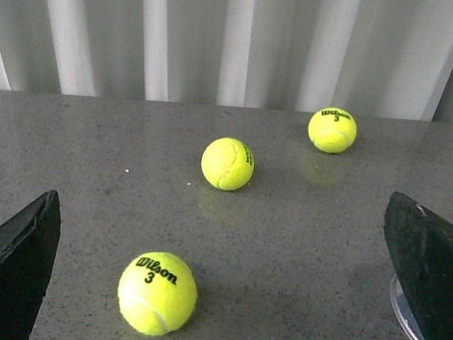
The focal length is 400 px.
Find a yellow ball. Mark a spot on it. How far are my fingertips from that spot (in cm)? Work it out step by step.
Where the fingertips would meet: at (217, 208), depth ≈ 10.2 cm
Yellow ball: at (157, 287), depth ≈ 32.2 cm
Forward = object depth - fingertip depth = 32.2 - 10.2 = 22.0 cm
Right of the fingertips ≈ -2.9 cm
Down from the fingertips ≈ 11.1 cm
Distance = √(forward² + right² + down²) = √(22.0² + (-2.9)² + 11.1²) = 24.8 cm
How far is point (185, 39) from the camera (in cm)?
66.4
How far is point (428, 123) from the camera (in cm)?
70.9
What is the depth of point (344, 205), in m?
0.501
